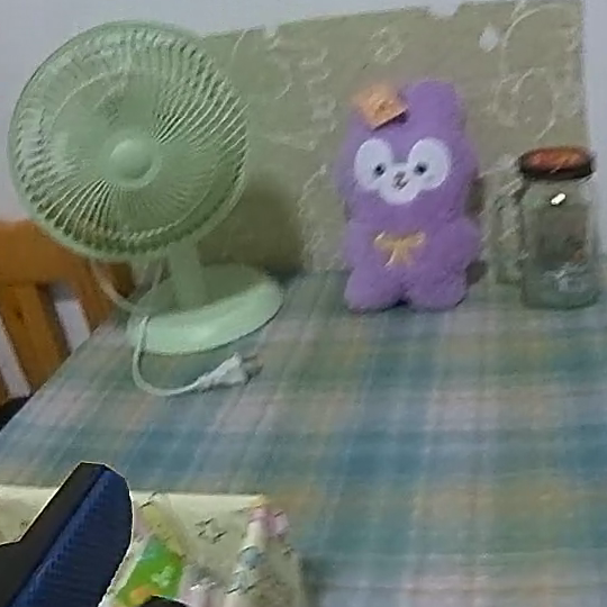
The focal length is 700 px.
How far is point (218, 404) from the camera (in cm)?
57.1
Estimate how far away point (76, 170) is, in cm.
53.8
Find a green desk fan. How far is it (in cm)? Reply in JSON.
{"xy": [132, 127], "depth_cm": 53.2}
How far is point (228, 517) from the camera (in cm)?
31.3
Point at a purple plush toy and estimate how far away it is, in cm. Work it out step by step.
Position in the image: (406, 179)
Opposite edges: (404, 89), (411, 305)
Span in the image = sqrt((411 - 404)**2 + (305 - 89)**2) = 216 px
Physical span ~ 21.4 cm
Distance = focal length * physical span / span in the image = 700 * 21.4 / 216 = 69.4 cm
